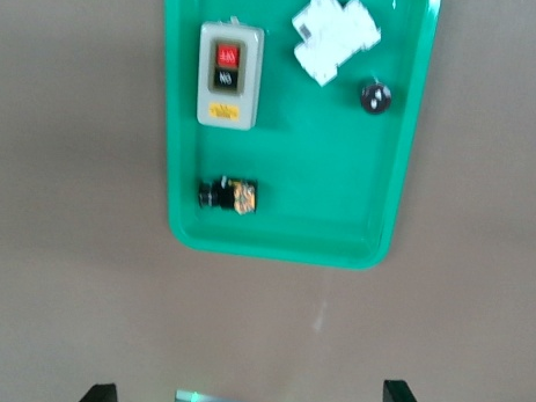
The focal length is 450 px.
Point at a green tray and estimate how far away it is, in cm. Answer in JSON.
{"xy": [328, 162], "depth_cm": 51.9}
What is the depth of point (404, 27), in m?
0.448
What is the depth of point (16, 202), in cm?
58.2
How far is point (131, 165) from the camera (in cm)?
54.4
